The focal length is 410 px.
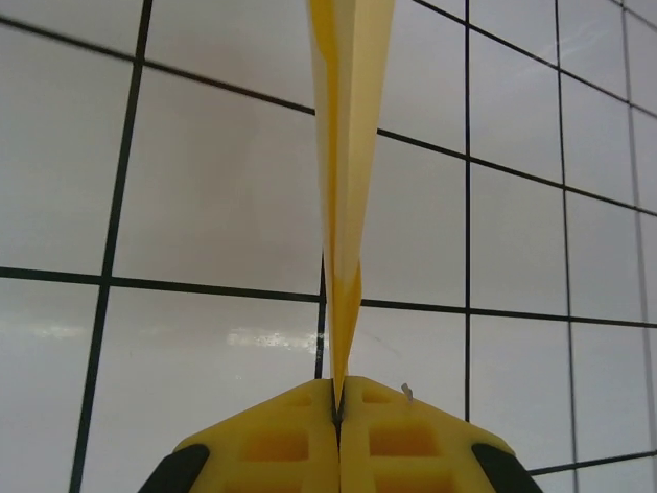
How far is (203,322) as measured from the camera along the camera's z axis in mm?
184

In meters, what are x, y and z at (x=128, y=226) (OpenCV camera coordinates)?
(-0.085, -0.009, 0.176)

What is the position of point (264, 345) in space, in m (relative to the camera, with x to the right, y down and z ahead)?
(-0.030, 0.047, 0.195)

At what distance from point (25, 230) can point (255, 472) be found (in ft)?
0.501

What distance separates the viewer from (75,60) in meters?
0.175

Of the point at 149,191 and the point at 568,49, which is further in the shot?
the point at 568,49

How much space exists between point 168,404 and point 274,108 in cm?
15.0

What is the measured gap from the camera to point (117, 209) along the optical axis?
0.573 feet

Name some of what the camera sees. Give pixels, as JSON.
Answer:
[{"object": "paper plane", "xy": [346, 151]}]

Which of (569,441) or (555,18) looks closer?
(569,441)

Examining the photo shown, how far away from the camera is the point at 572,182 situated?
0.321 meters

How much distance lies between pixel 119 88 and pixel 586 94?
35.7cm

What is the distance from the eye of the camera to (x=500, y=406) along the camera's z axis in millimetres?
256

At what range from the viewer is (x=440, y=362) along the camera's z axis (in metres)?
0.240

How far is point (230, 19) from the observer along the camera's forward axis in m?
0.209

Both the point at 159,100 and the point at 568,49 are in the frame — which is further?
the point at 568,49

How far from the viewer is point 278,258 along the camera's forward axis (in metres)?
0.204

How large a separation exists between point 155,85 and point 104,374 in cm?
12.8
